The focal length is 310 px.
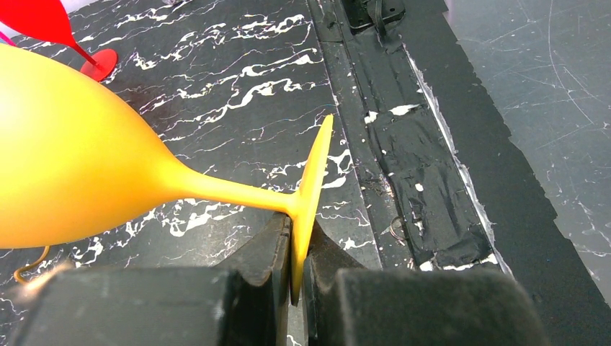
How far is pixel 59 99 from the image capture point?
0.101 meters

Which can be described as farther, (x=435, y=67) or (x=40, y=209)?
(x=435, y=67)

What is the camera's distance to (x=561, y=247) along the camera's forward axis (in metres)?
0.242

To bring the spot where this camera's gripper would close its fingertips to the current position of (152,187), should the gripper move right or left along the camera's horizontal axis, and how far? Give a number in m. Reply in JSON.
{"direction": "left", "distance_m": 0.053}

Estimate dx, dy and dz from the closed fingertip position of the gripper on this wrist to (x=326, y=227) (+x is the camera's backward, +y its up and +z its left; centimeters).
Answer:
(-15.3, -3.2, -2.8)

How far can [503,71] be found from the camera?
317mm

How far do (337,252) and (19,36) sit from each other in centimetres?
87.8

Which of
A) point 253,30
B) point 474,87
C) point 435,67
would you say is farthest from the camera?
point 253,30

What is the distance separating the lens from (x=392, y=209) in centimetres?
29.9

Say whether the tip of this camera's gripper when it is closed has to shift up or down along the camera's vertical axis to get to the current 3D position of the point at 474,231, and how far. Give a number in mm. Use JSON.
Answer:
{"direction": "down", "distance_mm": 30}

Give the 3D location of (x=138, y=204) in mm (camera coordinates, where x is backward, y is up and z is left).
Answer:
(-119, -11, 62)

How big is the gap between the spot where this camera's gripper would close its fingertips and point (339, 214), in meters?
0.161

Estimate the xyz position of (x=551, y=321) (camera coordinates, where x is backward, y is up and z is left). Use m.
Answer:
(-0.226, -0.107, -0.185)

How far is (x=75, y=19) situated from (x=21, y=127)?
0.700 m

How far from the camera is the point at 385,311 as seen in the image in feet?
0.101

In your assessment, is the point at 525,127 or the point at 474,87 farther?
the point at 474,87

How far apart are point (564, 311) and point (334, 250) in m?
0.242

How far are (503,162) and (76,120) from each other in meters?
0.314

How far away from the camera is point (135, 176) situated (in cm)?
11.3

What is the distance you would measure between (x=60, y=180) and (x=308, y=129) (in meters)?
0.274

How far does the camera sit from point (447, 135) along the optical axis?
0.306 meters

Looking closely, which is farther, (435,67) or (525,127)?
(435,67)

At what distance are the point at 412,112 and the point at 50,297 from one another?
340 millimetres

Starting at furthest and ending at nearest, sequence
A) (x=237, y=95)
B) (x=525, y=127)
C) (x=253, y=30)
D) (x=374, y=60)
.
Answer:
1. (x=253, y=30)
2. (x=237, y=95)
3. (x=374, y=60)
4. (x=525, y=127)

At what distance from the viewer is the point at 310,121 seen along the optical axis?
14.08 inches

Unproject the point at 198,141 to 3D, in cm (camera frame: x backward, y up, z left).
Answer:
(-39.1, 4.3, 12.7)

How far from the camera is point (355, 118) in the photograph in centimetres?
34.8
